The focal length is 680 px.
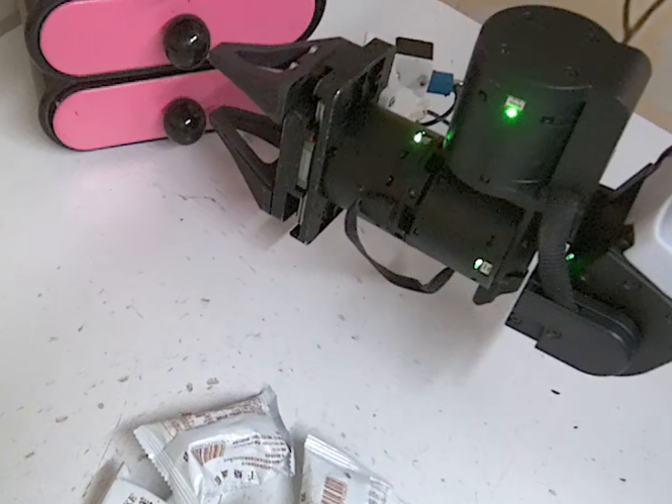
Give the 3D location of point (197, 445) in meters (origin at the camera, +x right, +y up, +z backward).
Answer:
(-0.076, -0.098, -0.350)

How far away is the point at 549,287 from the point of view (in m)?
0.340

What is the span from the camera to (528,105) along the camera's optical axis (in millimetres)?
315

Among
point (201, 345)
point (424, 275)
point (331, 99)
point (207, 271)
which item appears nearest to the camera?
point (331, 99)

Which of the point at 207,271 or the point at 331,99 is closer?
the point at 331,99

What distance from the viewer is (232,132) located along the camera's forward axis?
17.26 inches

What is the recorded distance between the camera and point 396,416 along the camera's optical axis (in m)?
0.420

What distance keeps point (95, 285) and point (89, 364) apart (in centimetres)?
5.5

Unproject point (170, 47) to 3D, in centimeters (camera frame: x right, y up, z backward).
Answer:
(-11.0, 12.3, -43.6)

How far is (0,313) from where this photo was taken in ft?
1.283

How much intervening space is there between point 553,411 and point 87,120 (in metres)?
0.350

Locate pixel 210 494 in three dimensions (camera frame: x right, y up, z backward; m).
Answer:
(-0.067, -0.120, -0.343)

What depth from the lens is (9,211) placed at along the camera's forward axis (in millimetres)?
435

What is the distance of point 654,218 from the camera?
31.6cm

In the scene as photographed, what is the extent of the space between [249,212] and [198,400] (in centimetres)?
14.3

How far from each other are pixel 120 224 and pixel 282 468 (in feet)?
0.634

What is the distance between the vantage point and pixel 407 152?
376mm

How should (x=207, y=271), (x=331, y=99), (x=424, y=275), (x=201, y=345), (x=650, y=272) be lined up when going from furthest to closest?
(x=424, y=275) → (x=207, y=271) → (x=201, y=345) → (x=331, y=99) → (x=650, y=272)

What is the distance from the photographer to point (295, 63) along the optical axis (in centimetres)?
40.0

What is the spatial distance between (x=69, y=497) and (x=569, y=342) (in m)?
0.265

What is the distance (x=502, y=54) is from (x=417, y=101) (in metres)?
0.125

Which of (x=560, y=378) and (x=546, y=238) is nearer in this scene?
(x=546, y=238)

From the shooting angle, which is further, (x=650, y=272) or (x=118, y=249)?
(x=118, y=249)
